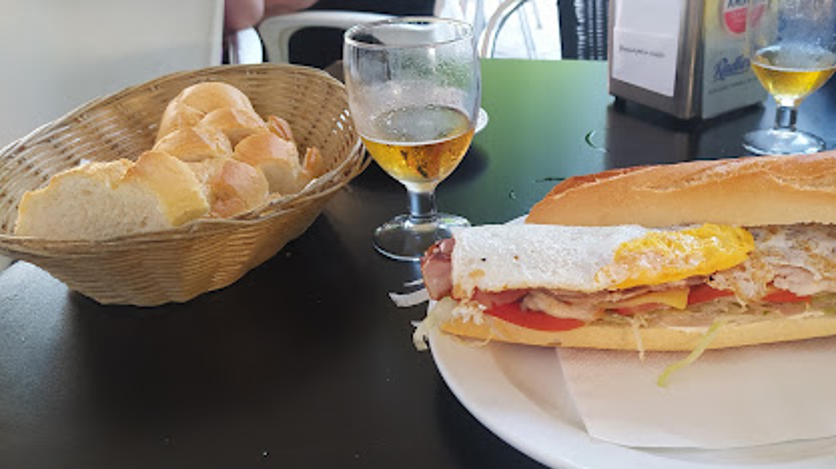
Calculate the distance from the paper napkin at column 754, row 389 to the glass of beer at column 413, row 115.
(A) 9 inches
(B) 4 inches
(A)
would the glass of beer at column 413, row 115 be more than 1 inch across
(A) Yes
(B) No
(A)
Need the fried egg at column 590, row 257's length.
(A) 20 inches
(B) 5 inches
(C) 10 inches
(B)
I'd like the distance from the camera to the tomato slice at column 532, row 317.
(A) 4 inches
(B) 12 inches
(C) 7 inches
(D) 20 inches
(D)
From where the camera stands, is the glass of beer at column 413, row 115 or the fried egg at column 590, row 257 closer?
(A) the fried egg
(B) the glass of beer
(A)
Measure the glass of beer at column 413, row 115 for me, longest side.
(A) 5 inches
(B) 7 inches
(A)
